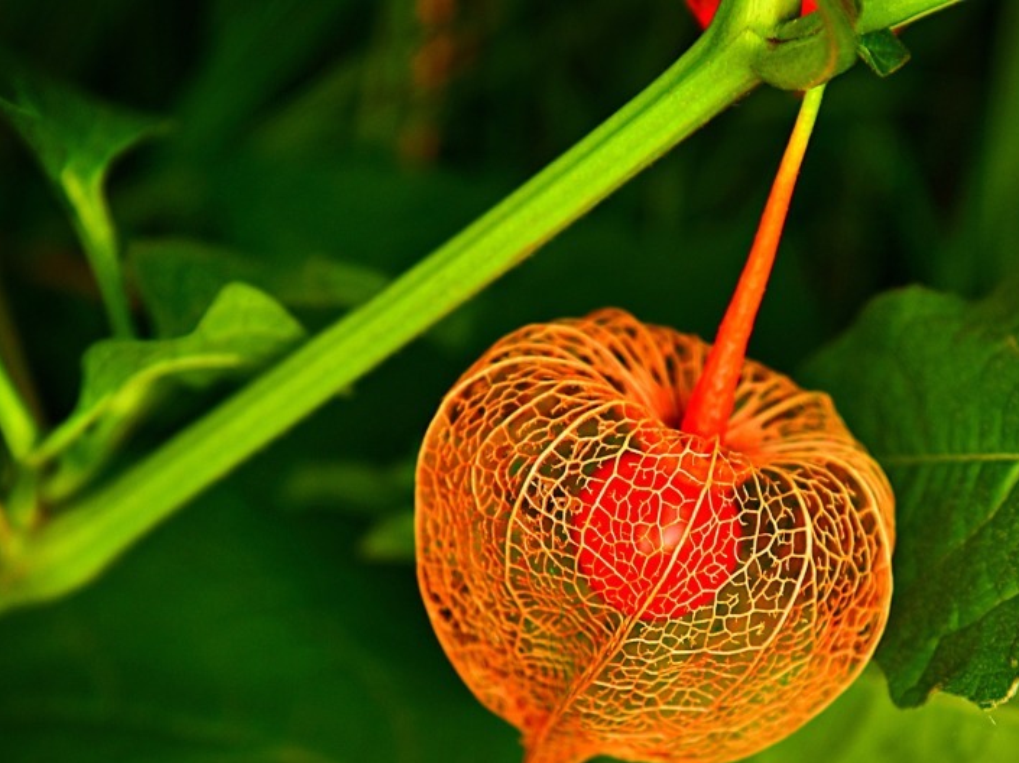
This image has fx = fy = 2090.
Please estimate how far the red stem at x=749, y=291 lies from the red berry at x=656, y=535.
25 mm
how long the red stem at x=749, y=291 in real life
36 mm
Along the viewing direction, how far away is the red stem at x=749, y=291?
202 mm
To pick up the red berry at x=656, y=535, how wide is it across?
16 mm
